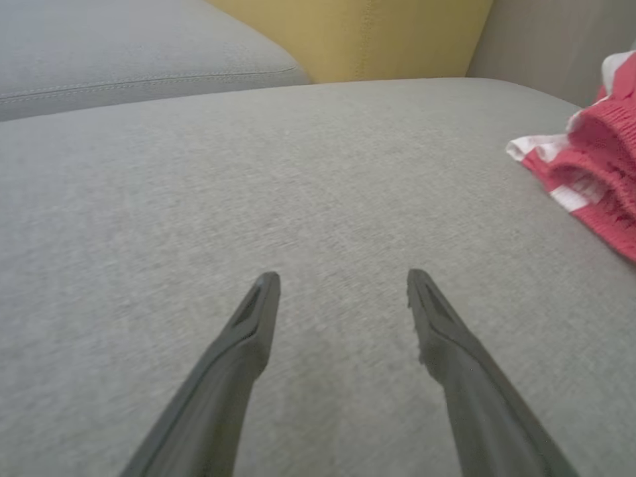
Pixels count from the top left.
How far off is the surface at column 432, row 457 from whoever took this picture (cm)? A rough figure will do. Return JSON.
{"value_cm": 9}
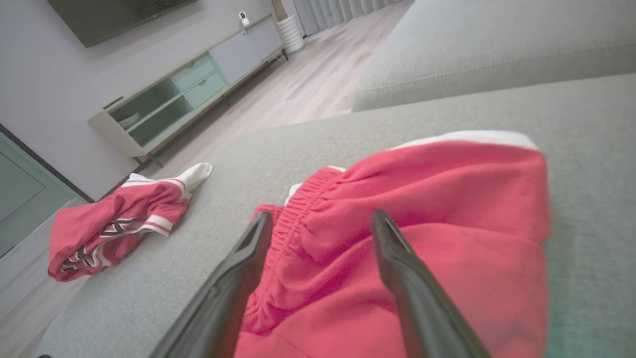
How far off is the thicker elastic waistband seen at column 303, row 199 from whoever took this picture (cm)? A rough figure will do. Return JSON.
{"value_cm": 13}
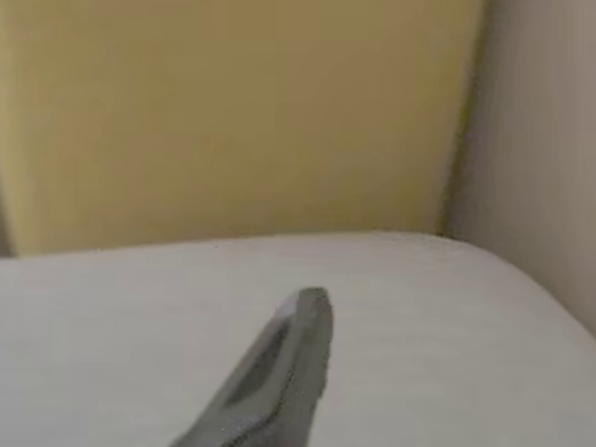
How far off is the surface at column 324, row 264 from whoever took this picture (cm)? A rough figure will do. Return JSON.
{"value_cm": 40}
